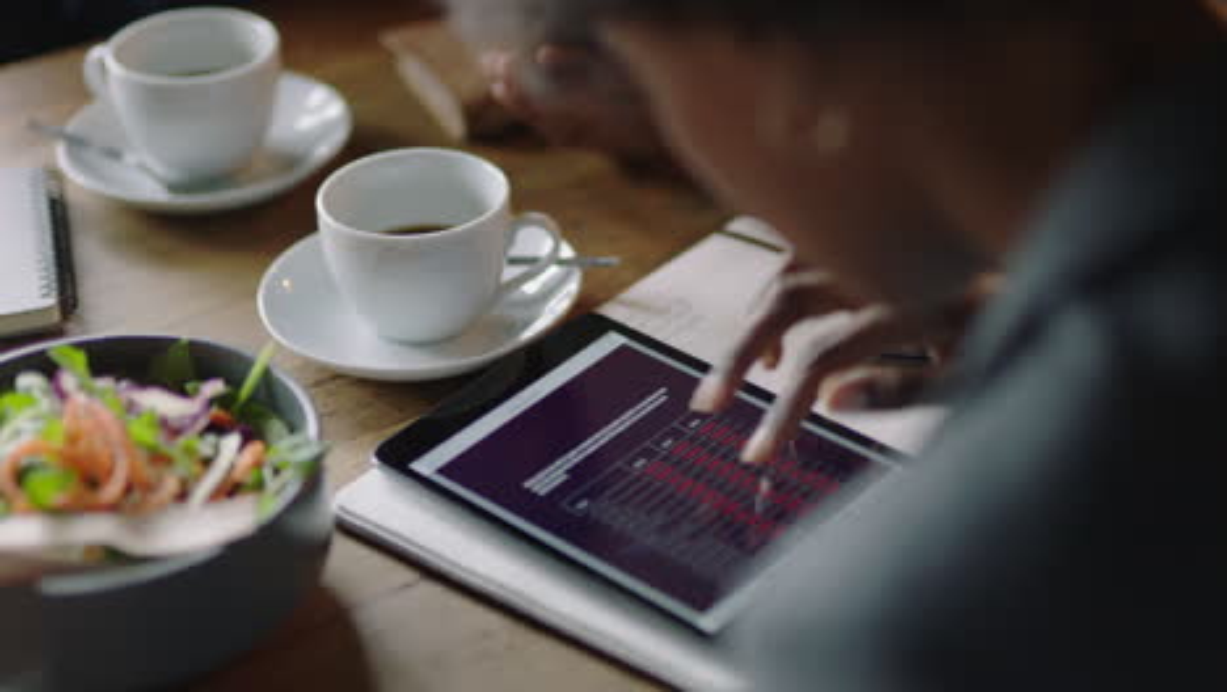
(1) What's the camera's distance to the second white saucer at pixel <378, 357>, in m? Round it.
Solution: 0.98 m
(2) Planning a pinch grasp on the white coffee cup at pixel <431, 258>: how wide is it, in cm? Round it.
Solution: 9 cm
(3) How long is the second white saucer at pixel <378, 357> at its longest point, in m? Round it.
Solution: 0.15 m
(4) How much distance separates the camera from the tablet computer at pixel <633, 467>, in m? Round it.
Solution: 0.89 m
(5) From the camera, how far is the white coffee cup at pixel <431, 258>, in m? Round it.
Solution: 0.96 m
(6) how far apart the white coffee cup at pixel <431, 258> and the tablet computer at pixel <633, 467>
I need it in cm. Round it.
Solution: 15 cm
